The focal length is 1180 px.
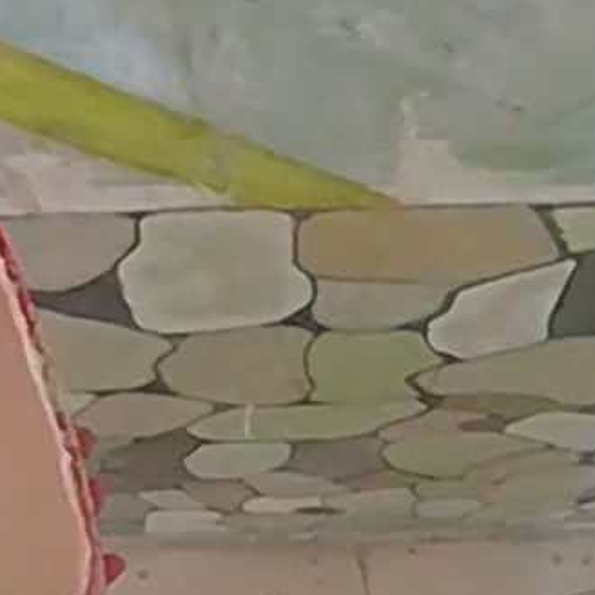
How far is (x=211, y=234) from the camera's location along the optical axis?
0.618 meters

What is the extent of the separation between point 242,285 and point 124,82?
234mm

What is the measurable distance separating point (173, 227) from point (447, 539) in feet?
3.251

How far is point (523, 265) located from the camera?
681 mm

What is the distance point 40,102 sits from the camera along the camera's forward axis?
484 millimetres

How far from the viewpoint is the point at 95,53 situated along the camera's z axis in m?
0.452

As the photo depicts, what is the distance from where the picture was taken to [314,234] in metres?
0.632

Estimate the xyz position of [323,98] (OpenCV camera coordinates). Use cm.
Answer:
(1.0, -8.0, 49.3)

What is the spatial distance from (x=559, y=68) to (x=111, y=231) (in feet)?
0.809

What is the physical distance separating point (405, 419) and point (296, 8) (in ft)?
2.016

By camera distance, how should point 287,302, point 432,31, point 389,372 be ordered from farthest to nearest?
point 389,372 > point 287,302 > point 432,31

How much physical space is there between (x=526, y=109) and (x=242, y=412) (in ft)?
1.644

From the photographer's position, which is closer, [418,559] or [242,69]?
[242,69]

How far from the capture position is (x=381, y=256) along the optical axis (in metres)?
0.668

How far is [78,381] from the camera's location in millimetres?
855

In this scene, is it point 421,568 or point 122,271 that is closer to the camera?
point 122,271

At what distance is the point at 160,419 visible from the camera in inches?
37.72

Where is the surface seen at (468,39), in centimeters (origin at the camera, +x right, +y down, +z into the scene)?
(6.3, -9.5, 45.3)

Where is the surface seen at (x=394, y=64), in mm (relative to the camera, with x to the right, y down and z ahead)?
(37, -89, 470)

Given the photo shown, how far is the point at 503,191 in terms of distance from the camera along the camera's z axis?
0.590m

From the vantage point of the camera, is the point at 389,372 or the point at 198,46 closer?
the point at 198,46

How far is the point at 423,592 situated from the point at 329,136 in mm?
1064

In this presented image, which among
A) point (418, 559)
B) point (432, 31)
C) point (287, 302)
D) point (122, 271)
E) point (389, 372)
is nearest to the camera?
point (432, 31)
